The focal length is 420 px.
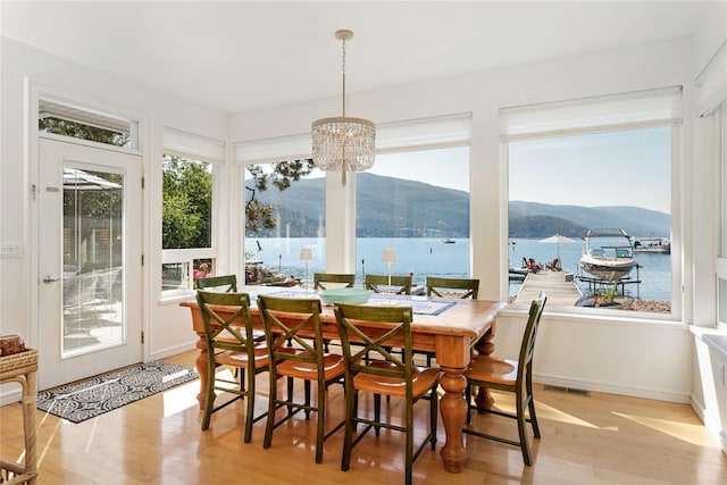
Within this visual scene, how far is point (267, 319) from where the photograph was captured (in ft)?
8.38

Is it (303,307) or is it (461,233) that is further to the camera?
(461,233)

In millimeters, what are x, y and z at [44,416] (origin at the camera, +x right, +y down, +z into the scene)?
(-2256, 1230, 2965)

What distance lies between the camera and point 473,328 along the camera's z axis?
2.24 metres

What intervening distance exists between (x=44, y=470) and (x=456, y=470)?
224 centimetres

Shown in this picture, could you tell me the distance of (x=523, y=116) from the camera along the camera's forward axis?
12.5 ft

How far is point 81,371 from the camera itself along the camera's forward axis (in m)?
3.73

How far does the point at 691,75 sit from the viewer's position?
3207mm

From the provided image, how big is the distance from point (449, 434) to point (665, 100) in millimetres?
3087

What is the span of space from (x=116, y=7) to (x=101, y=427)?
2.84m

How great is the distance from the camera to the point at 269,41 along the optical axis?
3338 millimetres

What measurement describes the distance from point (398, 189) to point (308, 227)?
3.97 ft

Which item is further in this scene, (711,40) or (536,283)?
(536,283)

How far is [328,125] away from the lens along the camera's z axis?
3174 millimetres

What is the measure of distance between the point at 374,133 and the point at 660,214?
96.2 inches

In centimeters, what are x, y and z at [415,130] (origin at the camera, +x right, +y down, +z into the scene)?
(52, -114, 425)

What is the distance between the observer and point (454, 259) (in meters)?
4.18

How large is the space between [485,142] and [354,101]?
1469 millimetres

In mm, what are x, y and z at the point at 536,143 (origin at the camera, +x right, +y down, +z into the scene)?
(1597, -911, 3861)

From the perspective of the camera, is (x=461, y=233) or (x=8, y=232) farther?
(x=461, y=233)

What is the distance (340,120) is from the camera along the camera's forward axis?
311 centimetres

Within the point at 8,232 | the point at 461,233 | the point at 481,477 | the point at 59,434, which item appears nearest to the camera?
the point at 481,477

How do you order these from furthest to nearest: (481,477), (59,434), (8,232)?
1. (8,232)
2. (59,434)
3. (481,477)
